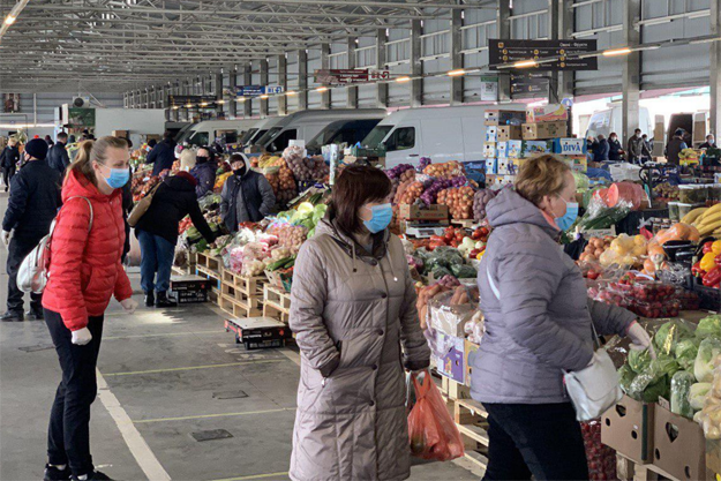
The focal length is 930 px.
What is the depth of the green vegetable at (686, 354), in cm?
377.1
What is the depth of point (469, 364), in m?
4.836
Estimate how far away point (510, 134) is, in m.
10.414
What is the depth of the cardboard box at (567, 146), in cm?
1035.9
